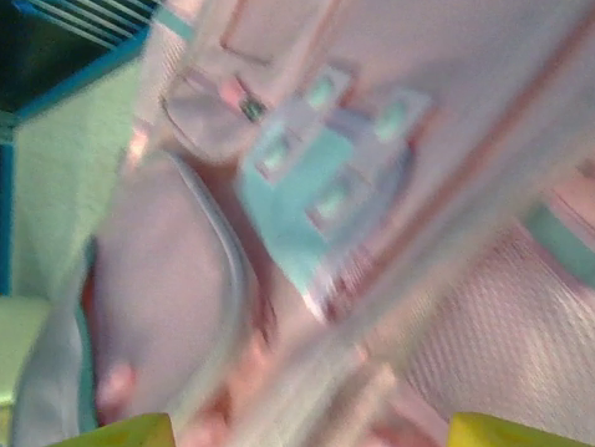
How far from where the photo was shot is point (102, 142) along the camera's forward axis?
0.54 meters

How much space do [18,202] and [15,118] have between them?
132 millimetres

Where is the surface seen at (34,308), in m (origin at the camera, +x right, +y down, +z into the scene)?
(-0.308, 0.100, 0.565)

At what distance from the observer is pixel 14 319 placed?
54.5 centimetres

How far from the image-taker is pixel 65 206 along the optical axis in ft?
1.92

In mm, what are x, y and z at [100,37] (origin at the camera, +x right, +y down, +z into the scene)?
(-212, -198, 537)

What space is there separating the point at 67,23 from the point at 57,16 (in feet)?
0.04

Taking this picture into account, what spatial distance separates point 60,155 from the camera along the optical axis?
1.992ft

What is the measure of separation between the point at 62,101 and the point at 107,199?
0.614ft

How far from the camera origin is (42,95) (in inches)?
26.17

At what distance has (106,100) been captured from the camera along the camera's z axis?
54.1 cm

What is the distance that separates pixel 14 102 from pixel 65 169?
7.90 inches

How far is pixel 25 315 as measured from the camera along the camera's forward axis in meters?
0.56

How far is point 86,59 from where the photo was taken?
586mm

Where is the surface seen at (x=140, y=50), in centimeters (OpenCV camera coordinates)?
(-16.1, -17.6, 51.1)

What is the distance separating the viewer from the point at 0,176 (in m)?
0.75

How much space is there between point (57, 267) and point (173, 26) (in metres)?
0.35

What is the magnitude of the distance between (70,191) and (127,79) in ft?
0.52
